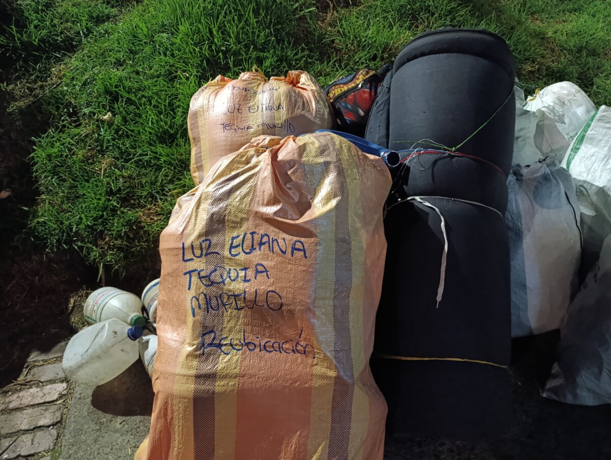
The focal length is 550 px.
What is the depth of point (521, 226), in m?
1.729
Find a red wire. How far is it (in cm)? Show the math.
Location: (452, 154)
Opposite edges: (401, 160), (501, 170)
Span in pixels = sqrt((501 - 401)**2 + (170 - 160)**2) = 100 px
Actual span ~ 28.9 cm
Depth = focal length * actual span / span in pixels = 550 * 28.9 / 100 = 158.9 cm
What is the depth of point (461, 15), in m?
2.480
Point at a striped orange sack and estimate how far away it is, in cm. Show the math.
Location: (251, 114)
Opposite edges: (189, 134), (323, 91)
Span in pixels = sqrt((323 - 189)**2 + (134 - 91)**2) = 141 px
Actual span ~ 46.2 cm
Depth = focal length * actual span / span in pixels = 550 * 46.2 / 141 = 180.2 cm
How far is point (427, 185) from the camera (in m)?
1.552
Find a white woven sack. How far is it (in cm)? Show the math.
Location: (542, 246)
Opposite edges: (539, 332), (547, 157)
Span in pixels = sqrt((547 - 539)**2 + (332 - 157)**2) = 175 px
Actual span ~ 55.2 cm
Depth = focal length * actual span / span in pixels = 550 * 55.2 / 175 = 173.5 cm
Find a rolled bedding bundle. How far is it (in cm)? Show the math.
Location: (445, 319)
Opposite edges: (443, 198), (446, 435)
Span in pixels = sqrt((446 - 443)**2 + (435 - 198)**2) = 237 px
Actual span ~ 63.2 cm
Depth = focal length * actual span / span in pixels = 550 * 63.2 / 237 = 146.7 cm
